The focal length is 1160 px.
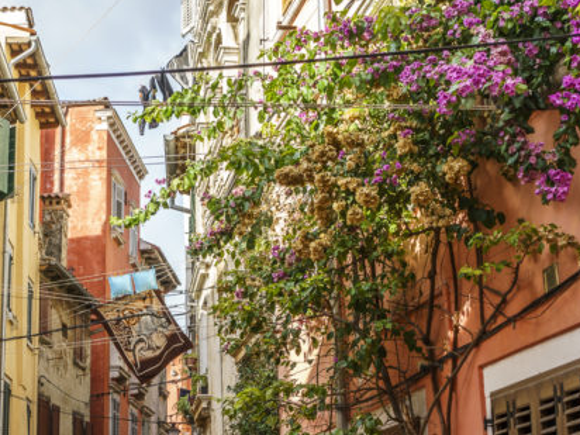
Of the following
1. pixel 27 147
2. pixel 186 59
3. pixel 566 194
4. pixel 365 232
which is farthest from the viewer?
pixel 27 147

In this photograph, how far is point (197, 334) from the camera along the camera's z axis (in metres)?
20.0

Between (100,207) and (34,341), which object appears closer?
(34,341)

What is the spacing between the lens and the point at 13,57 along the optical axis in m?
24.5

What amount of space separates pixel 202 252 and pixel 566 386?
368cm

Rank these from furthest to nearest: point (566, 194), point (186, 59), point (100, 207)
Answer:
1. point (100, 207)
2. point (186, 59)
3. point (566, 194)

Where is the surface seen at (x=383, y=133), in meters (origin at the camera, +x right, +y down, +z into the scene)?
(0.54, -0.49, 6.98)

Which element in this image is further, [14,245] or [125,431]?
[125,431]

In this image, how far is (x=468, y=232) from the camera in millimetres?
6591

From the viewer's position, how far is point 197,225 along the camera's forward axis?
20.7 m

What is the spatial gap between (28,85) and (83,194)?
44.4 ft

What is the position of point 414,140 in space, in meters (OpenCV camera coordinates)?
(0.72, -0.45, 6.97)

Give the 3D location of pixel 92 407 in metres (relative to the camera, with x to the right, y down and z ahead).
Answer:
(-6.23, 6.00, 36.11)

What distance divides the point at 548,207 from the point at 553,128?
430 mm

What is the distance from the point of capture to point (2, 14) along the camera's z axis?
2416cm

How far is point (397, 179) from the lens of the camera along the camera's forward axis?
6.83 metres

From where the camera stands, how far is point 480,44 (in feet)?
20.6

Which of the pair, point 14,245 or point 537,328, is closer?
point 537,328

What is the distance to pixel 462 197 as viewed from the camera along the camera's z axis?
277 inches

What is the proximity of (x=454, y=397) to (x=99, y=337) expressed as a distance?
28230 mm

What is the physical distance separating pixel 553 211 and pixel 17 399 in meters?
19.7

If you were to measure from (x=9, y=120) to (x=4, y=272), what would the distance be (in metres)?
3.07

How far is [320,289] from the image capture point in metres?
7.60
